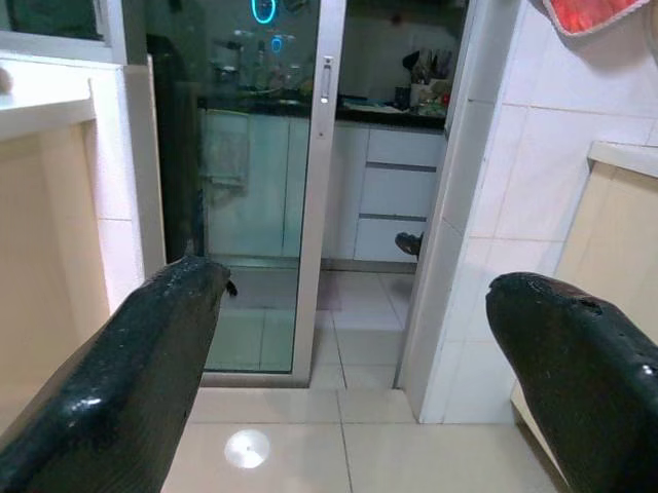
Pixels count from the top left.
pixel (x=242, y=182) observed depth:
1.015 m.
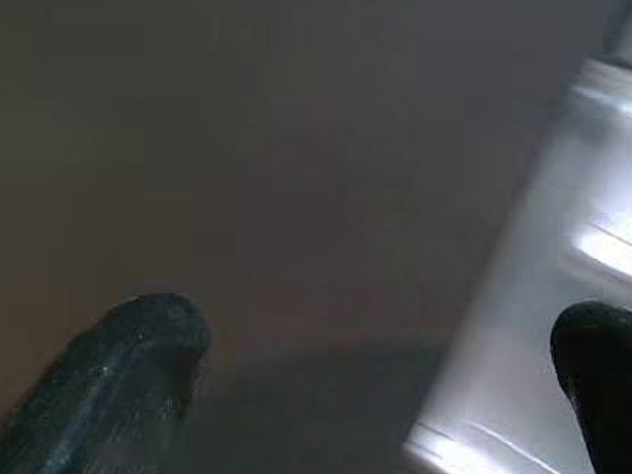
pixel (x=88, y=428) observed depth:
0.062 m.
